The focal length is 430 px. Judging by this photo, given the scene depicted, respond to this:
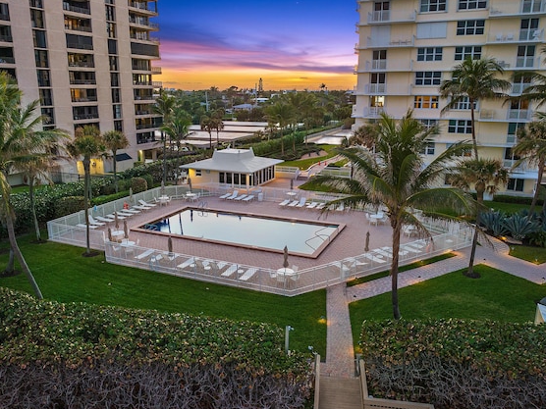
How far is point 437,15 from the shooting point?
3360 centimetres

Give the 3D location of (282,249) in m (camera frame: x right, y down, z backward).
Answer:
(0.47, 2.31, -21.81)

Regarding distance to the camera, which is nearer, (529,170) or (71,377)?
(71,377)

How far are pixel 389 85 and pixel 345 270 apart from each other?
23213 millimetres

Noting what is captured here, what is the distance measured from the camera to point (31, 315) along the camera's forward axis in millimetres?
10784

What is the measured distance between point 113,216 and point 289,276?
14582 millimetres

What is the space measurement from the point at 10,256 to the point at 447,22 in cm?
3354

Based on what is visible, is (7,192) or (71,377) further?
(7,192)

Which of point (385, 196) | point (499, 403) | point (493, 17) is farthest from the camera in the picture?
point (493, 17)

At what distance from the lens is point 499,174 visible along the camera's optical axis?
20462mm

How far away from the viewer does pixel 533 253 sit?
71.2 feet

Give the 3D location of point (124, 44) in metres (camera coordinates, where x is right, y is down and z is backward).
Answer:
(-17.76, -19.10, -50.20)

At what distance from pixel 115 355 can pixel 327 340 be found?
22.9ft

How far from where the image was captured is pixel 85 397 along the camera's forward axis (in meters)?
9.48

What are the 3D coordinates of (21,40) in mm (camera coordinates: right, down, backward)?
(-23494, -15295, -38874)

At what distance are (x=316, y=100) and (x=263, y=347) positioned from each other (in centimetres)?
6074

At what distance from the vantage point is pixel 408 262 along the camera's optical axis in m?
20.1

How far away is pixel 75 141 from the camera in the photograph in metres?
24.7

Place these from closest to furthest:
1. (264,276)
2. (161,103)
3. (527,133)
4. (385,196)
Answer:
1. (385,196)
2. (264,276)
3. (527,133)
4. (161,103)

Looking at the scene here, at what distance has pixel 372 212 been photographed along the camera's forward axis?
2676 centimetres

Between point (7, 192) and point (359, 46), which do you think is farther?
point (359, 46)

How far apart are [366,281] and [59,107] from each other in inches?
1498

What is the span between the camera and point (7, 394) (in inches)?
372
